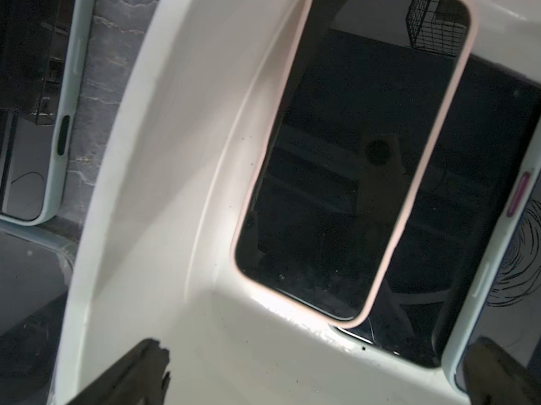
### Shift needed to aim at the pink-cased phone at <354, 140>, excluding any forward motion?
Right: 1.6cm, then up: 3.7cm

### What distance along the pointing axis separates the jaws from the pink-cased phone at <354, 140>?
7.4cm

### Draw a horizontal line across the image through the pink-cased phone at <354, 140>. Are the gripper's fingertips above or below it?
Below

